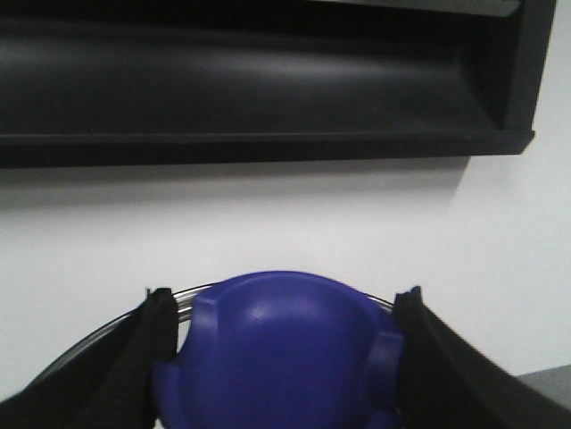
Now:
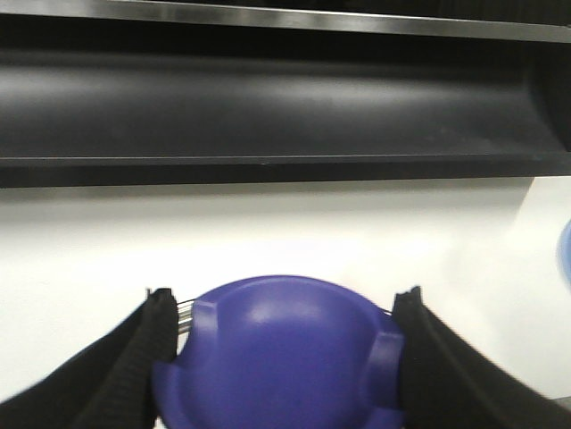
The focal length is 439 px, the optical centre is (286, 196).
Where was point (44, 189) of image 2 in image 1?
out of view
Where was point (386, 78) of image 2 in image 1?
[316, 53]
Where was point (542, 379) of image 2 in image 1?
hidden
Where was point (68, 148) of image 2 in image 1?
out of view
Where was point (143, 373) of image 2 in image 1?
on the gripper
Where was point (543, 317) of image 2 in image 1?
[483, 298]
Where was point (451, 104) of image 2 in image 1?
[383, 81]
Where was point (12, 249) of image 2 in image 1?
out of view
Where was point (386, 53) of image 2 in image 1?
[315, 26]
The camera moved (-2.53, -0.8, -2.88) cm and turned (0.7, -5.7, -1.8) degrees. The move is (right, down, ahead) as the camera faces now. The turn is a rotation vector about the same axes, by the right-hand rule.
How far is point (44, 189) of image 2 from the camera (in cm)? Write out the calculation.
Same point in image 1: out of view, so can't triangulate
Depth ≈ 38.7 cm
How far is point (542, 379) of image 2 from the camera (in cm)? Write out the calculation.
Same point in image 1: hidden, so can't triangulate
Depth ≈ 54.1 cm
